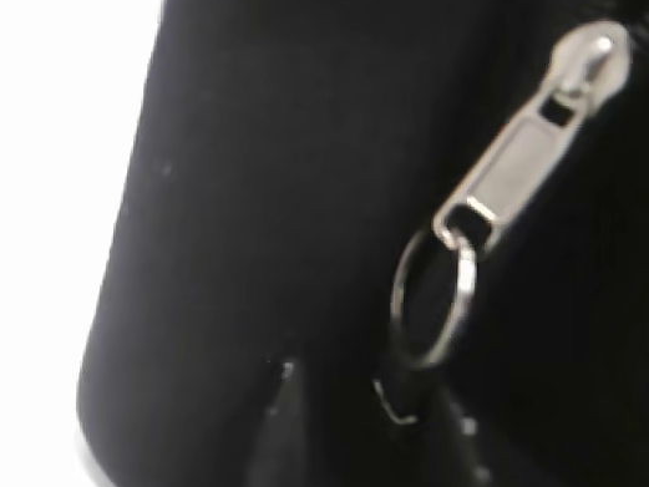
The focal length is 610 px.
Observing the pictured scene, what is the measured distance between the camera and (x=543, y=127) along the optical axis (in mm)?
85

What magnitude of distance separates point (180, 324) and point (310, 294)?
0.028 meters

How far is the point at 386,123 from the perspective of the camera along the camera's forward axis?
9.9 centimetres

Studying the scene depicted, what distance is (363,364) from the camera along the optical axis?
10.7cm

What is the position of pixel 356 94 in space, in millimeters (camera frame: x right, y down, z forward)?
(5, -24, 99)

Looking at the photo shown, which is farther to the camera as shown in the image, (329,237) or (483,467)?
(329,237)

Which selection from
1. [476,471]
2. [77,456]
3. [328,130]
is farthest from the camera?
[77,456]

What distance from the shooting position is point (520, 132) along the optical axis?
8.7cm

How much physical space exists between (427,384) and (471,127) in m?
0.044

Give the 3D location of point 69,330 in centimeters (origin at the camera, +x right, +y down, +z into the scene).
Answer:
(-7.3, 2.5, 18.1)

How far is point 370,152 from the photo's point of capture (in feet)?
0.330

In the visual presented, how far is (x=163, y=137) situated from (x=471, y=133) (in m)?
0.055

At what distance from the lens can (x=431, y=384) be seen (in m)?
0.105

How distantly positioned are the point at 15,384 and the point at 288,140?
10.9cm

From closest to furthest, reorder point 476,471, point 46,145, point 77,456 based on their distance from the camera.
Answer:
point 476,471
point 77,456
point 46,145

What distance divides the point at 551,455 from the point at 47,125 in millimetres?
218

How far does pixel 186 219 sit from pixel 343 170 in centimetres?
3.2

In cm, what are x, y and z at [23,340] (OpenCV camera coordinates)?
(-8.3, 2.7, 17.4)

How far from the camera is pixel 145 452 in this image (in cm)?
13.0

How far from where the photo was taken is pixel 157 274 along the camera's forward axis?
0.120 metres

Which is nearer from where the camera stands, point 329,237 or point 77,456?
point 329,237

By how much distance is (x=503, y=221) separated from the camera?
8.9 centimetres
